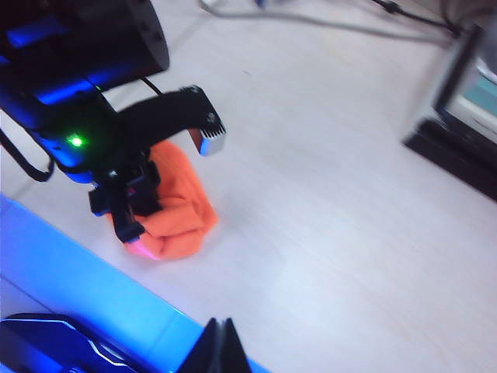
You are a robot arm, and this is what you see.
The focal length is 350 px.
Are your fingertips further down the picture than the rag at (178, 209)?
Yes
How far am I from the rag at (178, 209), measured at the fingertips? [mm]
Approx. 242 millimeters
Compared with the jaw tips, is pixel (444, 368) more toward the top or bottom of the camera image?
Bottom
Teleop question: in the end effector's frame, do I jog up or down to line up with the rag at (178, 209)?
Down
